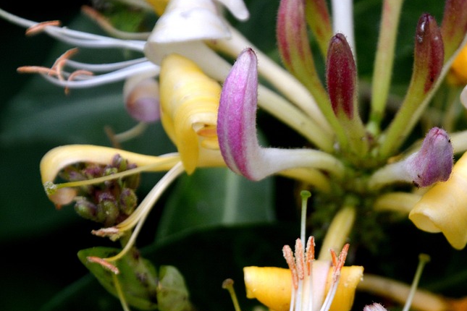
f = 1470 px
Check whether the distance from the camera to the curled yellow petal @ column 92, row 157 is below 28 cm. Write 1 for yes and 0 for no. 1
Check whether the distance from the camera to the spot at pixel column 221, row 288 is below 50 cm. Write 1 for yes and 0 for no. 1
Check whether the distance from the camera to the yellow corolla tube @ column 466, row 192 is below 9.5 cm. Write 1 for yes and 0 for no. 0
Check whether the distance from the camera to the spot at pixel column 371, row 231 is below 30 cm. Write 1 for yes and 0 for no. 1
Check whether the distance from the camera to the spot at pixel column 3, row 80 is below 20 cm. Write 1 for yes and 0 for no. 0
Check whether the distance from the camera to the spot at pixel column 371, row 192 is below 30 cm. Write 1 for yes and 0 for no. 1
